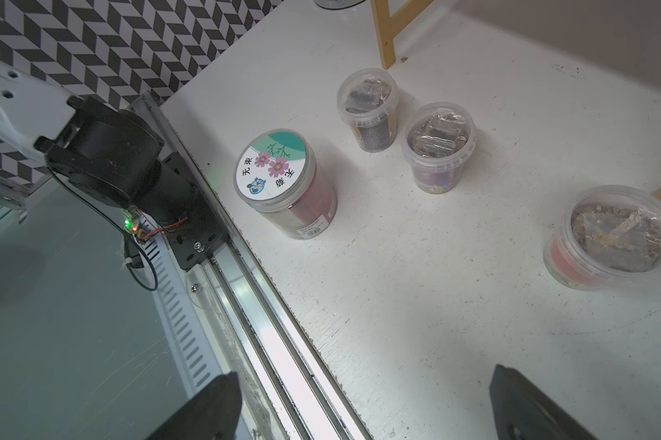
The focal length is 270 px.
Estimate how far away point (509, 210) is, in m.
0.277
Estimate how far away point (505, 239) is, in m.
0.267
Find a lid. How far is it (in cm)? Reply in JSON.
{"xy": [274, 167], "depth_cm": 25.3}
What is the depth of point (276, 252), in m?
0.318
